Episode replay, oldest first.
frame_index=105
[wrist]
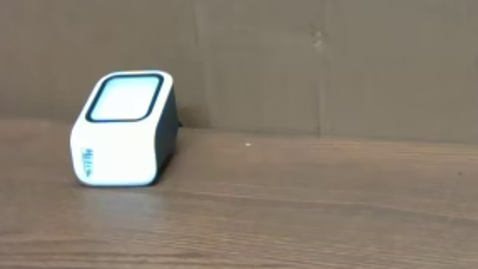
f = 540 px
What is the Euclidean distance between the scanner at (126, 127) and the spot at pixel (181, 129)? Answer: 15.7 cm
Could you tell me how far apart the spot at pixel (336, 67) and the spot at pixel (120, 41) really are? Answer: 28.5 cm
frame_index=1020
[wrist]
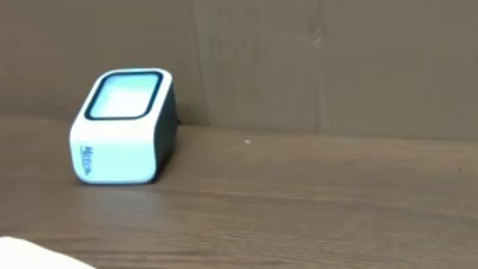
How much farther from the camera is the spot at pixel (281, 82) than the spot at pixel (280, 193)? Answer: 12.5 cm
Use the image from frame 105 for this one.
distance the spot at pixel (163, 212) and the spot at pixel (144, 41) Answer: 27.3 cm
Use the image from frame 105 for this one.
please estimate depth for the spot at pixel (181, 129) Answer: 71.9 cm
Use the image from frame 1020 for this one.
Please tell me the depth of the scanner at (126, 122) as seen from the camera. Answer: 57.1 cm
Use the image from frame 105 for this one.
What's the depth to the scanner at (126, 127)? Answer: 56.7 cm
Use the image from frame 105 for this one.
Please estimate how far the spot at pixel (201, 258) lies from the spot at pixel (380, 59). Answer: 30.3 cm
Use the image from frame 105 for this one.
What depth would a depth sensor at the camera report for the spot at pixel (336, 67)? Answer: 61.8 cm
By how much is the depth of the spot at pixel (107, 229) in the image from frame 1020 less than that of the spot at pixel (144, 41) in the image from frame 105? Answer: 20.7 cm
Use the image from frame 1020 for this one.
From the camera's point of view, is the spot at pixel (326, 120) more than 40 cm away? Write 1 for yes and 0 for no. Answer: 1
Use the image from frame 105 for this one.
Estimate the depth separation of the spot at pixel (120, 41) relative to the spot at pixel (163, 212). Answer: 20.3 cm
